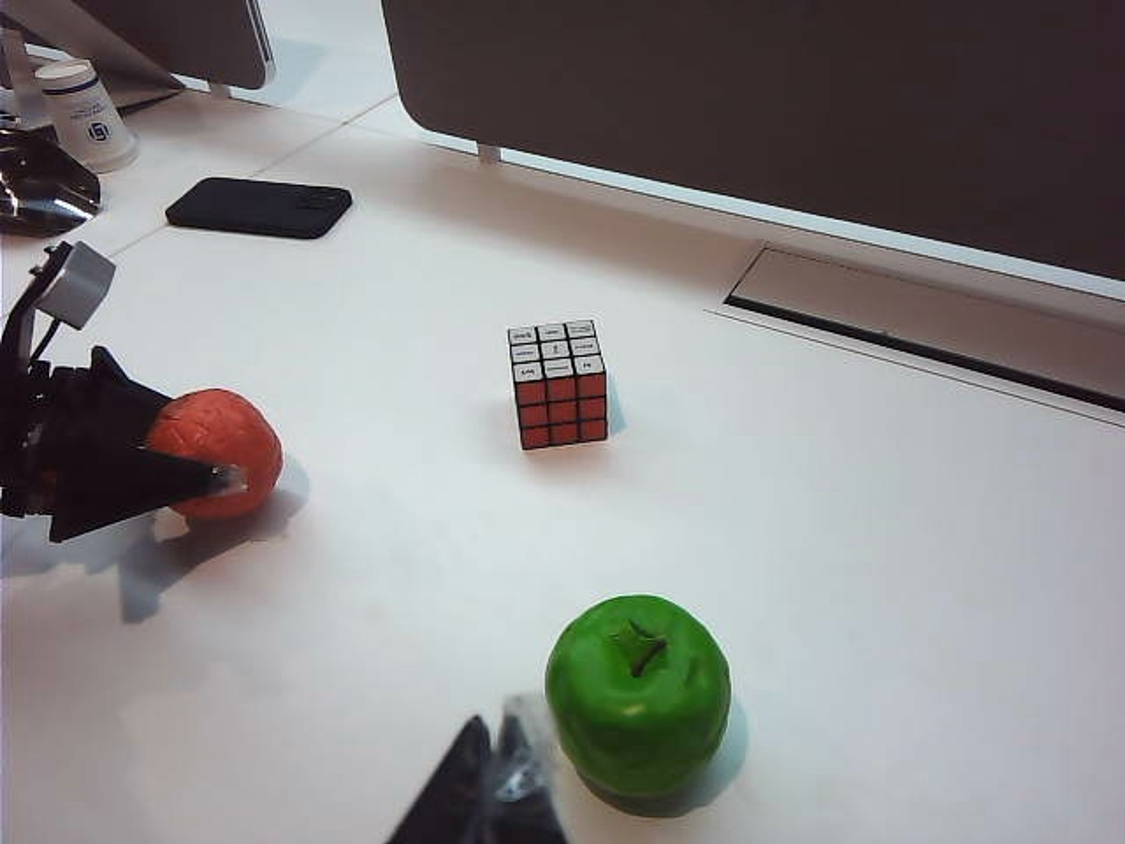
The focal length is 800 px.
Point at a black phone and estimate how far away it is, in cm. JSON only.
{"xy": [257, 206], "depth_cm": 76.3}
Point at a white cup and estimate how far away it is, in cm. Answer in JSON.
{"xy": [87, 109], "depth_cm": 81.8}
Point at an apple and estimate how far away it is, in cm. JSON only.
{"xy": [637, 691], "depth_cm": 32.5}
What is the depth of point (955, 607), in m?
0.43
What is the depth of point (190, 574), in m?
0.46
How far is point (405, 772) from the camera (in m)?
0.37
